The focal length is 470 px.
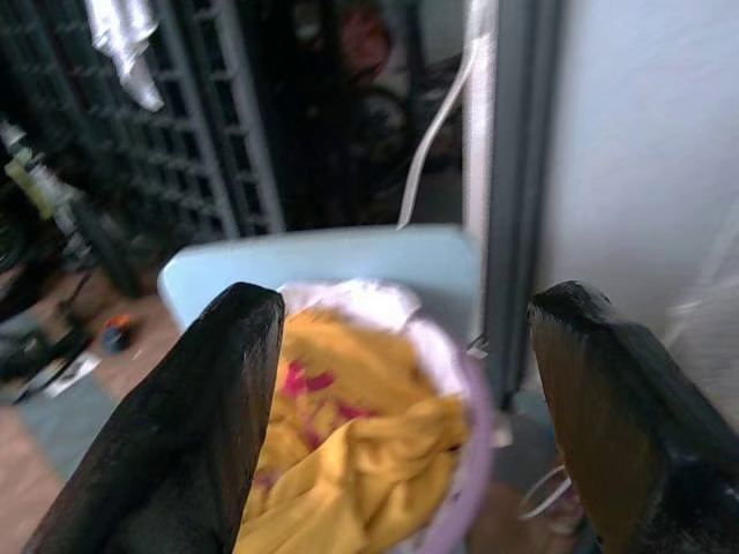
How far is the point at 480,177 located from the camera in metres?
0.952

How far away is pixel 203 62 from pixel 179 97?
0.155 meters

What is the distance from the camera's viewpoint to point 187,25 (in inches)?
44.09

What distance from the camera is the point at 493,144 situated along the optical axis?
787 millimetres

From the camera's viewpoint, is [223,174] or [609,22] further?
[223,174]

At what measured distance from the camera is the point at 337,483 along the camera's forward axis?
31.3 cm

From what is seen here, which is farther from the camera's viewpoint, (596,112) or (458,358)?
(596,112)

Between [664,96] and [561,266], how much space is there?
0.324m

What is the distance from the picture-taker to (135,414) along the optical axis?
0.199 ft

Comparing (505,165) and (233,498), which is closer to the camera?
(233,498)

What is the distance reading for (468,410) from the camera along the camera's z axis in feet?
1.255

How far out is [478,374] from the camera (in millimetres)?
407

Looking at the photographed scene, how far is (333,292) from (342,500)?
0.244m

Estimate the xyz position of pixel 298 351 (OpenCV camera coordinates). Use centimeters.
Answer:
(-6.4, 7.1, 41.6)

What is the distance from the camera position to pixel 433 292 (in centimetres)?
52.5

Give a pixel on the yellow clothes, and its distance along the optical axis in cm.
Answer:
[358, 461], 32.6 cm

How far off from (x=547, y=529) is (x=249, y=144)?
1108mm

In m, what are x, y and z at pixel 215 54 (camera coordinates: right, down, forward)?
(-0.375, -0.526, 1.128)
